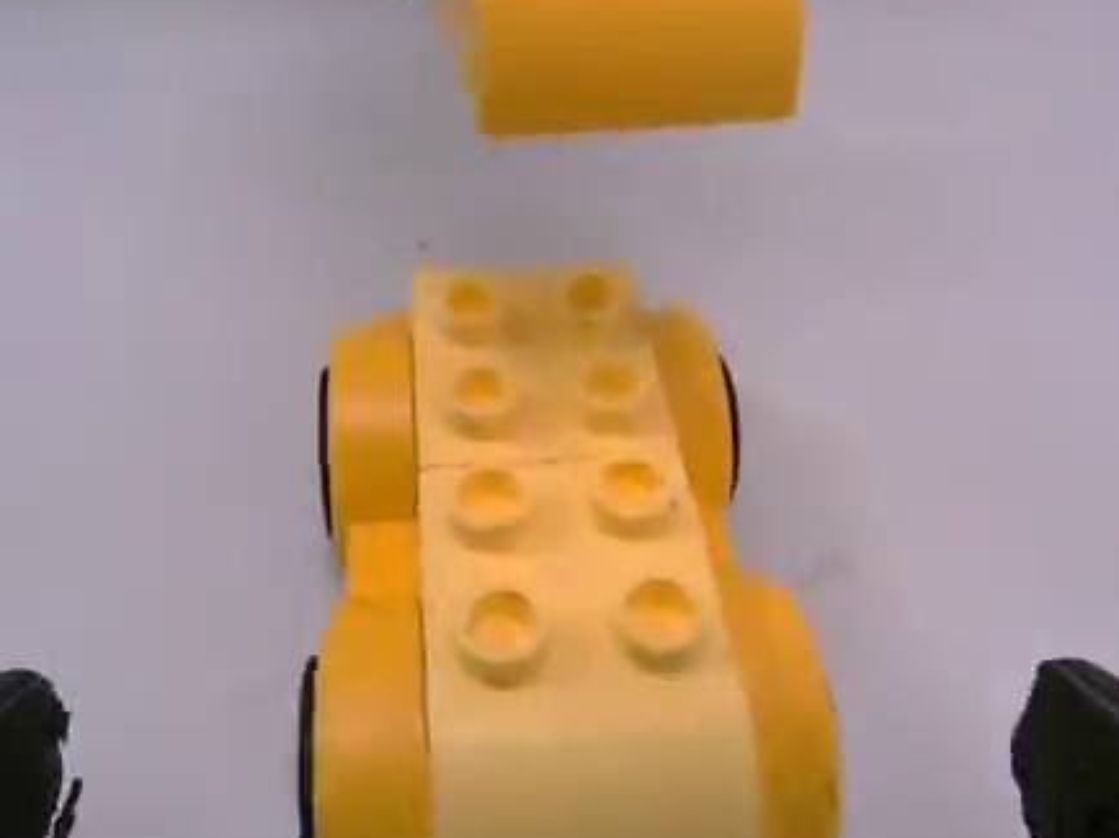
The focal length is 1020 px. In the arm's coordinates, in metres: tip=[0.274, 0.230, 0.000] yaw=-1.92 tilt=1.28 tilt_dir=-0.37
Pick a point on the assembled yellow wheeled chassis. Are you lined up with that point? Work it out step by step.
Assembled yellow wheeled chassis: at (576, 676)
Where the gripper would land if lowered vertically: (545, 730)
Offset right in the image ≈ 0.002 m
Offset up in the image ≈ 0.005 m
Image right, in the arm's axes = (cos(yaw), sin(yaw)) = (cos(-1.92), sin(-1.92)) = (-0.342, -0.940)
Image up, in the arm's axes = (-sin(yaw), cos(yaw)) = (0.940, -0.342)
Move = offset right * image right + offset up * image up = 0.002 * (-0.342, -0.940) + 0.005 * (0.940, -0.342) = (0.004, -0.004) m
New position = tip + move = (0.274, 0.230) + (0.004, -0.004) = (0.278, 0.226) m
Distance to move = sqrt(0.004^2 + (-0.004)^2) = 0.006 m
Lined up (within 0.02 m)? 0.006 < 0.02, so yes
